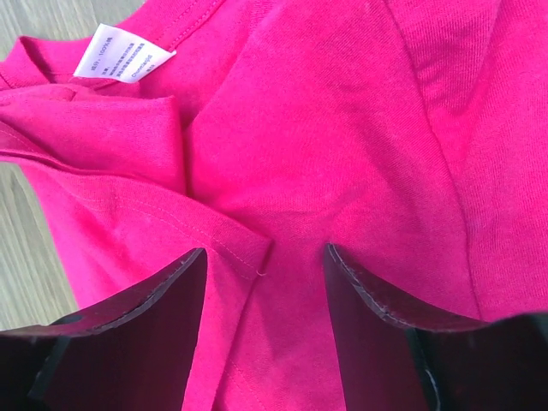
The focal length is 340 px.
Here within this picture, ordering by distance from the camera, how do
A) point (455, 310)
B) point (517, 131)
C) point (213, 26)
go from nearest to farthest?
point (517, 131)
point (455, 310)
point (213, 26)

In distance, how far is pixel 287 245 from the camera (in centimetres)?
15.1

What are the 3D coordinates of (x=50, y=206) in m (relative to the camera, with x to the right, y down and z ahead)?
(-0.127, -0.001, 0.189)

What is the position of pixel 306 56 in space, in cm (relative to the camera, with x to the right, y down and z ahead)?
(1.2, -5.8, 12.8)

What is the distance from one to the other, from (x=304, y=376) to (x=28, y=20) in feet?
0.813

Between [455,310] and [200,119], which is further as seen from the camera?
[200,119]

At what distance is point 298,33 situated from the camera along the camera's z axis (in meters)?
0.126

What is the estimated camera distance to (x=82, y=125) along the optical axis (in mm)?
155

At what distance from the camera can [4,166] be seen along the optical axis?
0.227m

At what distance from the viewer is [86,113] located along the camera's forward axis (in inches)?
5.99

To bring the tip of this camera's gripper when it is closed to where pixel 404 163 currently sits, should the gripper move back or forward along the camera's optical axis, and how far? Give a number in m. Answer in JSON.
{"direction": "back", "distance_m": 0.025}

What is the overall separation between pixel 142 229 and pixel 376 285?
11.7cm

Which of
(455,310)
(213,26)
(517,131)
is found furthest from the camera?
(213,26)

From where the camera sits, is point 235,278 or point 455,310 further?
point 235,278

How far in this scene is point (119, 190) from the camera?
0.151m

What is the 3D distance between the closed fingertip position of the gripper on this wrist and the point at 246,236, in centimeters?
1.1

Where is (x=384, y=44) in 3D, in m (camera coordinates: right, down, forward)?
(0.036, -0.055, 0.112)

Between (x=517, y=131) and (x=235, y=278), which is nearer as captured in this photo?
(x=517, y=131)

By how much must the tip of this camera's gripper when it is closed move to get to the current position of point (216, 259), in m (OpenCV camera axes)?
(-0.023, 0.005, 0.010)

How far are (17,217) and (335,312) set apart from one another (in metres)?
0.232

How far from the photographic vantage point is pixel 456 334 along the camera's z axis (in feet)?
0.138

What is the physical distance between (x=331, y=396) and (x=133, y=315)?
11.7 centimetres

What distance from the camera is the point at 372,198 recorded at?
134 mm

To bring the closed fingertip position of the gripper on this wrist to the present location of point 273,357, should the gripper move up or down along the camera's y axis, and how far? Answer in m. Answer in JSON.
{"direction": "down", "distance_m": 0.053}

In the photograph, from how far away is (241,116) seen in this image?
0.483 feet

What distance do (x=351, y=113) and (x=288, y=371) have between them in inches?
4.78

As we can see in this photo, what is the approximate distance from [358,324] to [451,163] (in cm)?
6.8
